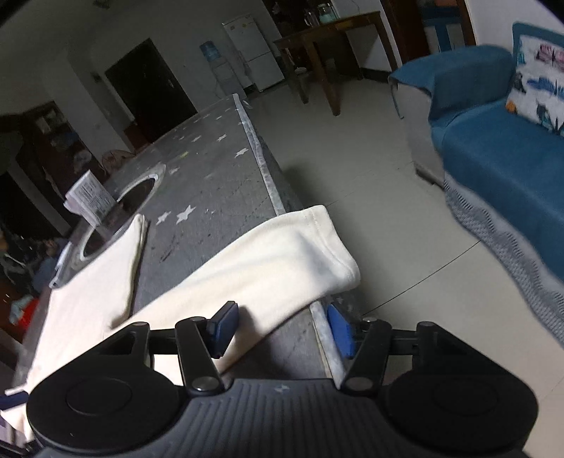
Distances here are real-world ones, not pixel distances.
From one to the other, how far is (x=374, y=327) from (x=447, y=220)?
40.55 inches

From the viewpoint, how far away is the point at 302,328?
0.144 meters

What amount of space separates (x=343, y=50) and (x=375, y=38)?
0.646m

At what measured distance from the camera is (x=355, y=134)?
1.641 meters

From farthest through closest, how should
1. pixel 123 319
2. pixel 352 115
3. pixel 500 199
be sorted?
pixel 352 115, pixel 500 199, pixel 123 319

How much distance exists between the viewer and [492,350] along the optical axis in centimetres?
52.8

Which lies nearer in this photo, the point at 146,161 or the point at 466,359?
the point at 466,359

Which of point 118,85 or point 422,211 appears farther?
point 118,85

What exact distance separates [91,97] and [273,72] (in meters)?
2.999

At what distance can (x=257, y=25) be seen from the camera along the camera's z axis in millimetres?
3179

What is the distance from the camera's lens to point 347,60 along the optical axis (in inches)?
92.08

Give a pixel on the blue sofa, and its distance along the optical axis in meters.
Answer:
(500, 169), 0.508 meters

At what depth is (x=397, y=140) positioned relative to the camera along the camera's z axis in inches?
54.76

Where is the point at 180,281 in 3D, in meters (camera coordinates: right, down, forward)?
(-0.090, 0.033, 0.221)

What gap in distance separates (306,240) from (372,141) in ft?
5.083

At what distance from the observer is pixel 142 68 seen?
3371 mm

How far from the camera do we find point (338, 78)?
2763mm

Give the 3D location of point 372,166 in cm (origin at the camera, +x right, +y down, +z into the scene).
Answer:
(49.5, -42.5, 132.7)
